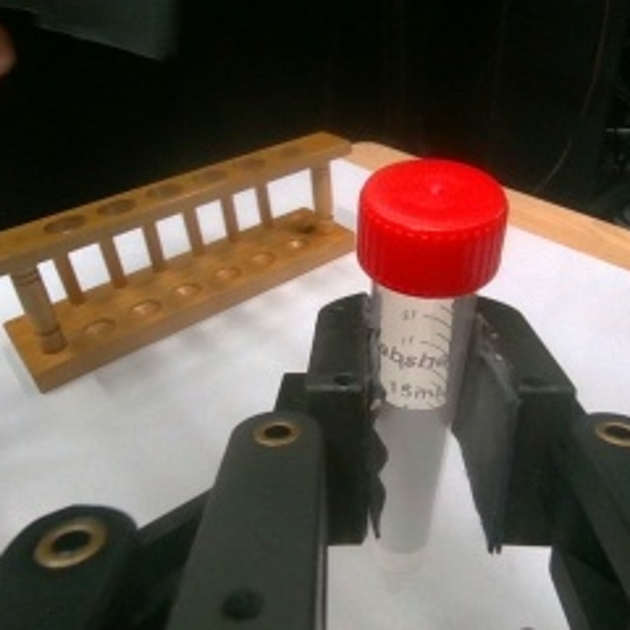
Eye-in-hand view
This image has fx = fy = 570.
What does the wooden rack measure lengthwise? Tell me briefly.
0.216m, roughly.

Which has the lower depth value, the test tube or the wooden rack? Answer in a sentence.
The test tube sits closer.

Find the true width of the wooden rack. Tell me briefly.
Just about 0.089m.

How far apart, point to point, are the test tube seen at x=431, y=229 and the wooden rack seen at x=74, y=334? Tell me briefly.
approx 0.339m

